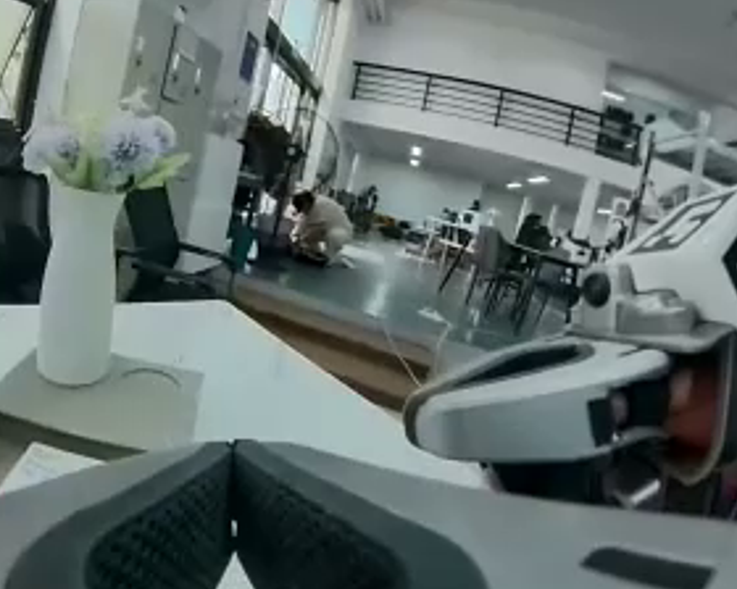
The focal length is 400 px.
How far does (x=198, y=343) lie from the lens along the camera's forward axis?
2.303 ft

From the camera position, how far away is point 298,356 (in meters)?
0.781

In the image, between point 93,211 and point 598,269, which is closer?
point 598,269

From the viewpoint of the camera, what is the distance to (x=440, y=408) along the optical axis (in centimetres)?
15.5

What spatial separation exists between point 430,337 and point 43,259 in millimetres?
2445

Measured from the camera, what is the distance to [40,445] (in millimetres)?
304

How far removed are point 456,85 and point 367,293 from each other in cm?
388.0

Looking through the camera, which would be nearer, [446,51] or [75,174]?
[75,174]

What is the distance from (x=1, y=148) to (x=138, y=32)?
34.92 inches

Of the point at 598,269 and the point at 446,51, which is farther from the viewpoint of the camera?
the point at 446,51

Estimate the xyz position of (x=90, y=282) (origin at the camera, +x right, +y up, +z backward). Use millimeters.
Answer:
(-307, 9, -370)

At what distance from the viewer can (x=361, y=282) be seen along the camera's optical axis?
3900 millimetres

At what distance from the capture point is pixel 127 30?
1.390 m

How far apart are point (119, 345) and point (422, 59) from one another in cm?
619.8

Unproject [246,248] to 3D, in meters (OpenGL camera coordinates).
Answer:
(-1.080, 0.413, -3.419)

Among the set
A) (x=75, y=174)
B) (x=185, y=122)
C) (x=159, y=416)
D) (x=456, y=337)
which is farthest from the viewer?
(x=456, y=337)

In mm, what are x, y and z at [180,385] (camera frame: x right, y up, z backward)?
(-239, -125, -474)

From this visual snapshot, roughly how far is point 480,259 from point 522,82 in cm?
331.4

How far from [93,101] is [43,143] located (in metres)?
1.725

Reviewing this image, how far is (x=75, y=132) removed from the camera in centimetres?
30.6

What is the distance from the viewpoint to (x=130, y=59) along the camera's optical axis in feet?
4.700

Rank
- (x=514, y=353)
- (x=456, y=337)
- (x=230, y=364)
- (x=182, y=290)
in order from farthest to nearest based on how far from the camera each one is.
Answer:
1. (x=456, y=337)
2. (x=182, y=290)
3. (x=230, y=364)
4. (x=514, y=353)

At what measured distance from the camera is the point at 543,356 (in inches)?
7.63
